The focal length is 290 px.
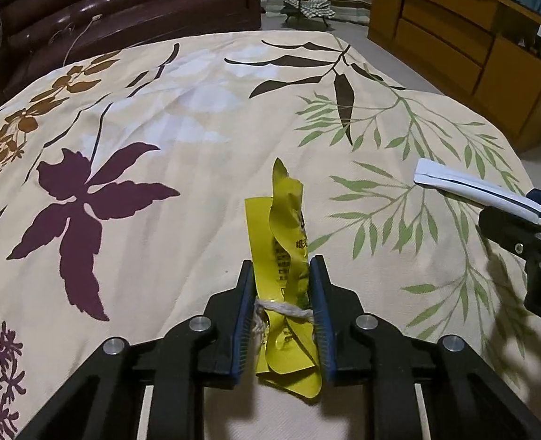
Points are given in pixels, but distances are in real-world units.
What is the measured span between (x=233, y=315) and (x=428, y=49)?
5.789ft

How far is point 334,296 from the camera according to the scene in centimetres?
9.1

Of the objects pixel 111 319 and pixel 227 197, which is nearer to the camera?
pixel 111 319

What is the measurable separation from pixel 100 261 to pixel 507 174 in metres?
0.270

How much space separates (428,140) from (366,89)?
83 millimetres

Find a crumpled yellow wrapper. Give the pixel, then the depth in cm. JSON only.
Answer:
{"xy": [285, 253], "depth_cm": 10.9}

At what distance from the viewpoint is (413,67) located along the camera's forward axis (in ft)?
4.682

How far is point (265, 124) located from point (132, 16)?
182.4 centimetres

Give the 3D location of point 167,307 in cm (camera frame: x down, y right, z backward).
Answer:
(4.0, -4.7, -12.1)

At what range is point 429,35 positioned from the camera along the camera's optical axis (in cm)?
117.8

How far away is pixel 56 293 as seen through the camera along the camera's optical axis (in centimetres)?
12.1

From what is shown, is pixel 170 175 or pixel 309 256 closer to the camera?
pixel 309 256

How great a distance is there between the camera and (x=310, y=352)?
9.7 centimetres

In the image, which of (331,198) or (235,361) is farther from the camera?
(331,198)

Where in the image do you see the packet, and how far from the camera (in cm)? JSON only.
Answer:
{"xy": [473, 190], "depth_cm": 14.5}

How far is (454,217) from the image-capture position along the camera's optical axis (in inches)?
5.70

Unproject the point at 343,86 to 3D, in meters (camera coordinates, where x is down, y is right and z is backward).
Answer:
(-0.119, 0.065, -0.232)

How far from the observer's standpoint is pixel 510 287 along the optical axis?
11.5 cm

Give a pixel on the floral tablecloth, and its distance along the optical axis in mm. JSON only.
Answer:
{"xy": [128, 145], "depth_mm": 180}

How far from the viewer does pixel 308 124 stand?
7.51 inches
